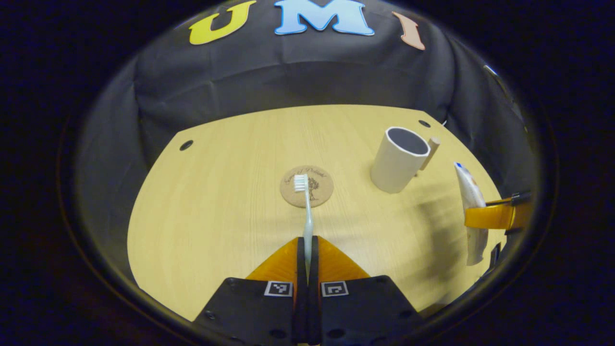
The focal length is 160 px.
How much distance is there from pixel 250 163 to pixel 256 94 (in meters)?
0.44

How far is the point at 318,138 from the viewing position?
15.30 inches

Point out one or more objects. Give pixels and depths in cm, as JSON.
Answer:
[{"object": "worktop", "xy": [216, 202], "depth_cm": 25.8}, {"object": "toothbrush", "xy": [309, 226], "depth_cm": 14.9}, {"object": "coaster", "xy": [322, 187], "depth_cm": 27.4}]

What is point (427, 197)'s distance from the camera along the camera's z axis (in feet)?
0.82

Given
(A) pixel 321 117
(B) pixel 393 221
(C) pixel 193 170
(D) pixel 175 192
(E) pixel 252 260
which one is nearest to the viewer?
(E) pixel 252 260

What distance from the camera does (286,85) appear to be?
529 mm

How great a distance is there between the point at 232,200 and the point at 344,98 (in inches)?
25.16

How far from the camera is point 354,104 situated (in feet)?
2.00

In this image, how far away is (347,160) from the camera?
326 millimetres

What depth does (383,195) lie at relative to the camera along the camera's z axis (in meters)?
0.26

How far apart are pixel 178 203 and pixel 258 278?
1.051 ft

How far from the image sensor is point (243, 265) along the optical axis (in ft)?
0.59

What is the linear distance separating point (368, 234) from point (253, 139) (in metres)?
0.38

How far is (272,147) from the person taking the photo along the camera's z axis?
0.37 meters

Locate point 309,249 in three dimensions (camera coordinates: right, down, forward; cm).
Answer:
(0.2, 6.9, 11.9)

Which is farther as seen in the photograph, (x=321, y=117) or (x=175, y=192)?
(x=321, y=117)

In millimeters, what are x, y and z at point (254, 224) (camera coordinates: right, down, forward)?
(-85, 83, 228)

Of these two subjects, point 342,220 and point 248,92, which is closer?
point 342,220
